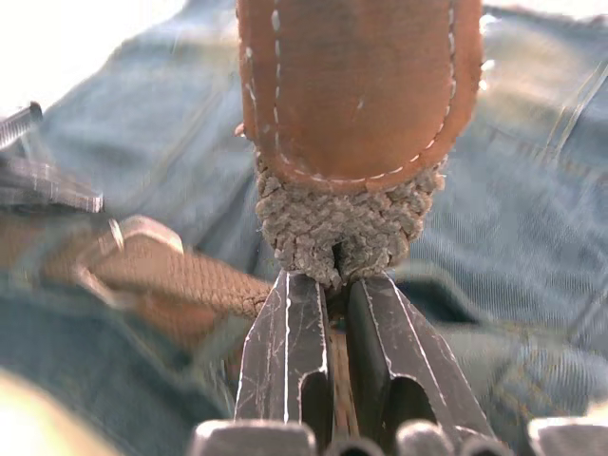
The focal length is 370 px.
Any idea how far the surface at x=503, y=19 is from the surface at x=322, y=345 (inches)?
16.8in.
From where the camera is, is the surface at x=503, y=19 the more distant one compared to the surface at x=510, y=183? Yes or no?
Yes.
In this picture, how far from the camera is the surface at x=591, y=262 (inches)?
7.4in.
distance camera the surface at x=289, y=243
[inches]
2.9in.
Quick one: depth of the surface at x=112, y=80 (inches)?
13.9in.
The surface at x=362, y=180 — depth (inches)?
2.5in.
